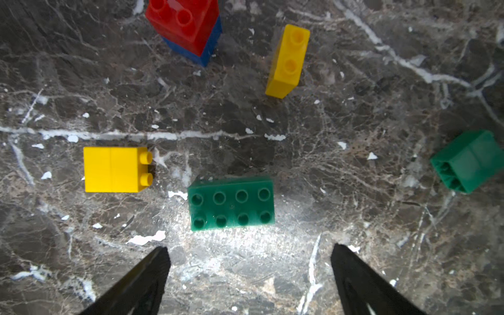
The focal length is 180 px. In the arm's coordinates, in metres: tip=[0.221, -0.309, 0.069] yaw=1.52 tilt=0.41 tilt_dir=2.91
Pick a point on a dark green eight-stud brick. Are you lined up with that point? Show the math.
Dark green eight-stud brick: at (231, 202)
Where the gripper would land: (244, 224)
Gap right in the image ≈ -0.009 m
Gap up in the image ≈ 0.016 m
Image right, in the arm's axes = (cos(yaw), sin(yaw)) = (cos(1.52), sin(1.52)) = (0.051, 0.999)
Image up, in the arm's axes = (-sin(yaw), cos(yaw)) = (-0.999, 0.051)
Move = gap right × image right + gap up × image up = -0.009 × (0.051, 0.999) + 0.016 × (-0.999, 0.051) = (-0.016, -0.008) m
Goal = tip + move = (0.221, -0.309) + (-0.016, -0.008) = (0.205, -0.317) m
Distance to move = √((-0.016)² + (-0.008)²) = 0.018 m
Lined up (within 0.02 m)? 0.018 < 0.02, so yes
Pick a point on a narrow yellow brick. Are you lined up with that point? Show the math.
Narrow yellow brick: at (288, 61)
Where the gripper would land: (244, 224)
Gap right in the image ≈ 0.027 m
Gap up in the image ≈ 0.101 m
Image right, in the arm's axes = (cos(yaw), sin(yaw)) = (cos(1.52), sin(1.52)) = (0.051, 0.999)
Image up, in the arm's axes = (-sin(yaw), cos(yaw)) = (-0.999, 0.051)
Move = gap right × image right + gap up × image up = 0.027 × (0.051, 0.999) + 0.101 × (-0.999, 0.051) = (-0.100, 0.032) m
Goal = tip + move = (0.221, -0.309) + (-0.100, 0.032) = (0.121, -0.277) m
Distance to move = √((-0.100)² + 0.032²) = 0.105 m
Lined up (within 0.02 m)? 0.105 ≥ 0.02, so no
